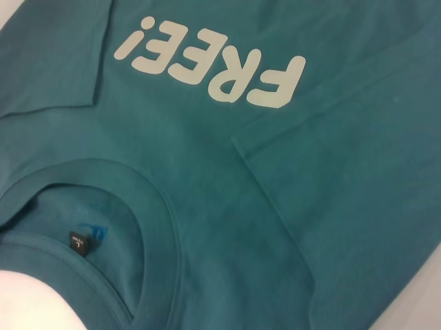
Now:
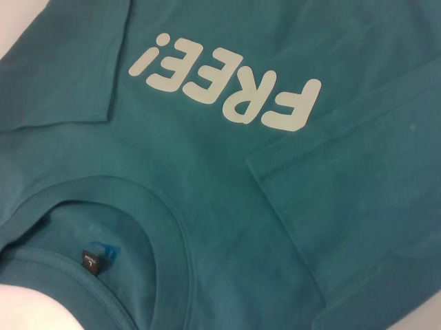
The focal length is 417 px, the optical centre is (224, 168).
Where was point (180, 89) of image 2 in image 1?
[166, 71]
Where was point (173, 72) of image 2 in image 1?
[158, 54]
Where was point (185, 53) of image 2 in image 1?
[169, 36]
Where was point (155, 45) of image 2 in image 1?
[140, 28]
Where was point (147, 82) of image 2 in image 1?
[132, 65]
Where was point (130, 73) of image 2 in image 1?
[115, 57]
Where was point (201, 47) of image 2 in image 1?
[186, 28]
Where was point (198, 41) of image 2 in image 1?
[182, 23]
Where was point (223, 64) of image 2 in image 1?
[208, 44]
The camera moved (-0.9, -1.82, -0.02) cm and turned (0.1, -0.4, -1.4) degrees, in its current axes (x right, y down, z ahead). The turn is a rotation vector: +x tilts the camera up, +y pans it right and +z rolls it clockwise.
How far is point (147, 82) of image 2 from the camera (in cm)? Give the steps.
In image 1: (132, 65)
Lens distortion: small
Without the rotation = (132, 65) rotated by (-0.1, 0.4, 1.4) degrees = (138, 64)
Disparity in y = 64 - 82 = -18 px
Pixels from centre = 64 - 168 = -104 px
Depth = (focal length * move down - pixels from centre * move ahead) / disparity = (417 * (-1.82) - (-104) * (-0.02)) / (-18) = (-758.94 - 2.08) / (-18) = -761.02 / (-18) = 42.3 cm
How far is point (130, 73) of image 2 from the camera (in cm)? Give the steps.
In image 1: (115, 57)
Lens distortion: small
Without the rotation = (115, 57) rotated by (-0.1, 0.4, 1.4) degrees = (121, 55)
Disparity in y = 55 - 73 = -18 px
Pixels from centre = 55 - 168 = -113 px
Depth = (focal length * move down - pixels from centre * move ahead) / disparity = (417 * (-1.82) - (-113) * (-0.02)) / (-18) = (-758.94 - 2.26) / (-18) = -761.2 / (-18) = 42.3 cm
